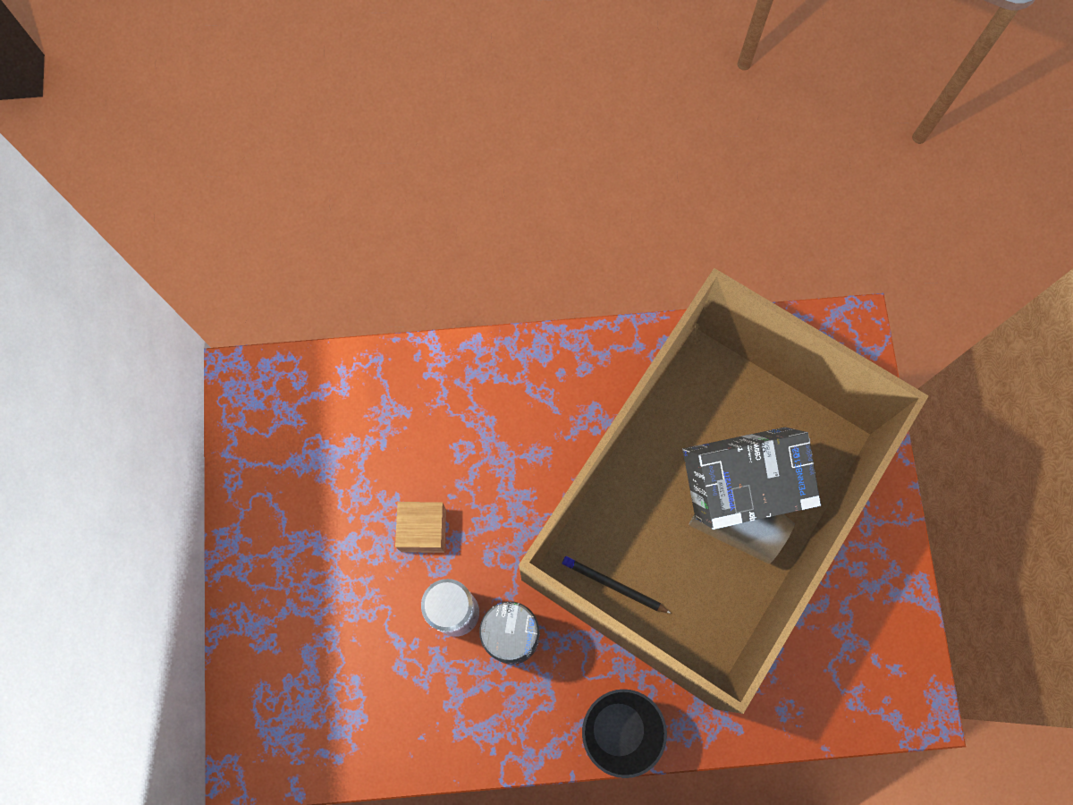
The actual distance between the can at column 450, row 607 and the point at column 151, row 695 is close to 300 mm.
Measured in 3D, the distance from the point at column 554, row 609 to the block at column 420, row 527 is 182 mm.
The point at column 604, row 258 lies at roughly 2038 mm from the camera.
The photo places the can at column 450, row 607 at a depth of 1075 mm.
The distance between the lens and the block at column 420, row 527 is 1179 mm.
The range from the camera to the box at column 751, row 477 is 1090 mm.
